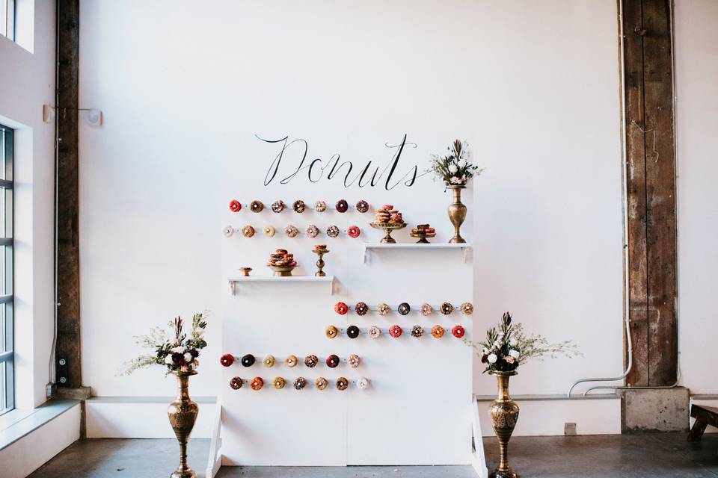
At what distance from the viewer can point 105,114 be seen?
14.4ft

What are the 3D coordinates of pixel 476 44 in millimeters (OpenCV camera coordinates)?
(984, -1638, 4430)

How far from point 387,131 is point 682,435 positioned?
11.4ft

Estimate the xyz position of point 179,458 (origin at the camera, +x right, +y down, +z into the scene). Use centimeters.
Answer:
(-124, 152, 364)

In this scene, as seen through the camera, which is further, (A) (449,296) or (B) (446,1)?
(B) (446,1)

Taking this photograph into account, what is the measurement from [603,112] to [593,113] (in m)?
0.09

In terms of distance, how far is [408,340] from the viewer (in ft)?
12.3

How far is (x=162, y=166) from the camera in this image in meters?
4.37

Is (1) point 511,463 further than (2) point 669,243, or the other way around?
(2) point 669,243

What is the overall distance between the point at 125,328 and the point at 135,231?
0.80m

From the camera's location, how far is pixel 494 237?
4.40 metres

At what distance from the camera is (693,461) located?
3.76 meters

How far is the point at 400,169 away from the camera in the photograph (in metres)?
3.77

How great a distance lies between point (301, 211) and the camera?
148 inches

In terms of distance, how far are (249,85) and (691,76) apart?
3.75 metres

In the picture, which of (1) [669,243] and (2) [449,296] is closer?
(2) [449,296]

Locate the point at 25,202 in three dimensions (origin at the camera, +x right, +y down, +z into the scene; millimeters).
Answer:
(-2547, -277, 4027)

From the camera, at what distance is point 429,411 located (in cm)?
373

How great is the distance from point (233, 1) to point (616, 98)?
3.33 m

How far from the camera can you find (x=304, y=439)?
3713mm

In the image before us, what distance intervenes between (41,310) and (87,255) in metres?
0.54
